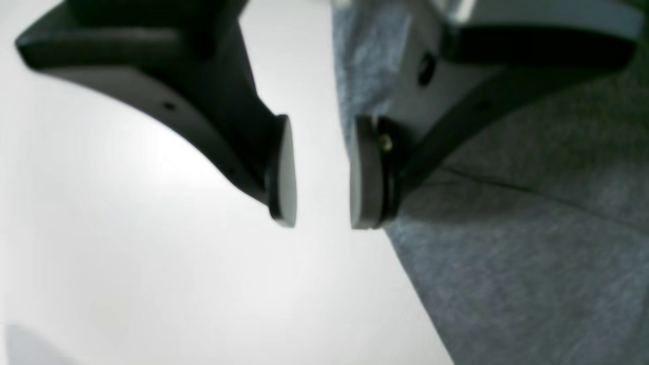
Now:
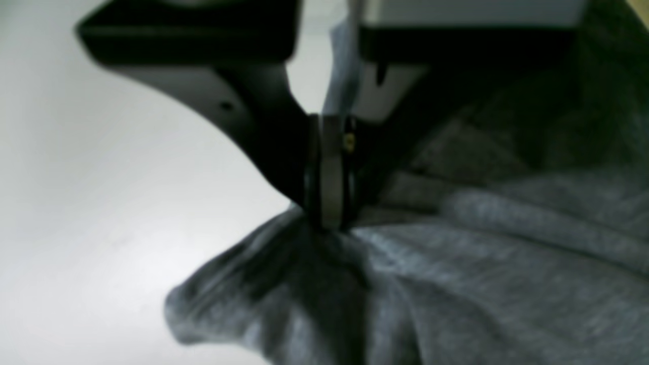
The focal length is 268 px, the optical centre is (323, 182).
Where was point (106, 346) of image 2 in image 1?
out of view
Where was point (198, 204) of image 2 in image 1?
out of view
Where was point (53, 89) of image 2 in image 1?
out of view
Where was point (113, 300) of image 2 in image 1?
out of view
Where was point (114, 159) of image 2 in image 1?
out of view
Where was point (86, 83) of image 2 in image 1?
out of view
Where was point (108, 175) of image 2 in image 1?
out of view
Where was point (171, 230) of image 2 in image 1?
out of view
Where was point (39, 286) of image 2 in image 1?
out of view
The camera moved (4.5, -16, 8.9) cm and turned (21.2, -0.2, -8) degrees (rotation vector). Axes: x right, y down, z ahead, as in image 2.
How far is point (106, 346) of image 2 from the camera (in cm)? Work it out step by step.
Match in image 1: out of view, so can't triangulate
Depth by eye ≈ 13.6 cm
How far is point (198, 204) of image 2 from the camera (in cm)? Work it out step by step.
Match in image 1: out of view, so can't triangulate
Depth by eye ≈ 15.1 cm
